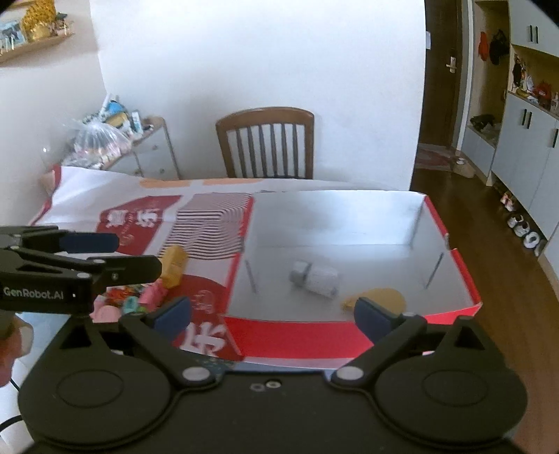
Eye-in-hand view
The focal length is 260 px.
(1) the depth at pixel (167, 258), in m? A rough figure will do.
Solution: It's roughly 0.41 meters from the lens.
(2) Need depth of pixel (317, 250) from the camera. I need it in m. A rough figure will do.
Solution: Close to 0.44 meters.
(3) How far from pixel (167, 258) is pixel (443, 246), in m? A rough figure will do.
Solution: Somewhere around 0.42 meters.
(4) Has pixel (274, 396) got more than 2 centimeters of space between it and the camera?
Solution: Yes.
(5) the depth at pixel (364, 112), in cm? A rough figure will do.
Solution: Looks like 105 centimeters.
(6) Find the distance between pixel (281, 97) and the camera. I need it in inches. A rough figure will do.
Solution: It's about 42 inches away.
